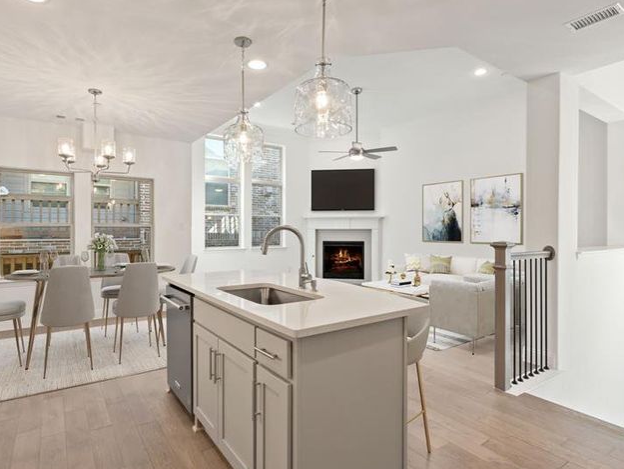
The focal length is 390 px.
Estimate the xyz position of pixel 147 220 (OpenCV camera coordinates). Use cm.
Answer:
(-247, -21, 574)

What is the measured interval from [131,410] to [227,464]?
3.38ft

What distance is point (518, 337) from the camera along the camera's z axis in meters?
3.42

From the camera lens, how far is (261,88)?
12.3ft

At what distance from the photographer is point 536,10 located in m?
2.52

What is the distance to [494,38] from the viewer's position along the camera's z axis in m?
2.91

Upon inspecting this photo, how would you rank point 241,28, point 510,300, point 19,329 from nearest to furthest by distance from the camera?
point 241,28
point 510,300
point 19,329

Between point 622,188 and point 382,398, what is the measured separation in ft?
17.8

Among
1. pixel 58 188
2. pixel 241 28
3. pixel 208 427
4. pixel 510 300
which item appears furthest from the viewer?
pixel 58 188

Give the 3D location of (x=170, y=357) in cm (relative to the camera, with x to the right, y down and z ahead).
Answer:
(-105, 91, 285)

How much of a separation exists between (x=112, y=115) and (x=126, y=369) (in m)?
2.97

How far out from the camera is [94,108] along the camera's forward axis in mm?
4307

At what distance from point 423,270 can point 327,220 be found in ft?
7.36

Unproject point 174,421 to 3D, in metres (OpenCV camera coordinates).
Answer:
(-0.91, 1.23, 2.54)

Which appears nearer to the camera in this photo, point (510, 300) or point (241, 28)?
point (241, 28)

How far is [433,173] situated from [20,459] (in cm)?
671

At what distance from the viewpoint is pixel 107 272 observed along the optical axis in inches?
151

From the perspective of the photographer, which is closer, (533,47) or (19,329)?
(533,47)

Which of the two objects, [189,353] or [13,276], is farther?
[13,276]

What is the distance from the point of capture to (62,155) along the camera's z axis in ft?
12.8

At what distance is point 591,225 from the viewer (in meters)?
5.29

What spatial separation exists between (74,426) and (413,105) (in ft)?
19.9

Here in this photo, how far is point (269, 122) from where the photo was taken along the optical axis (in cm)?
722
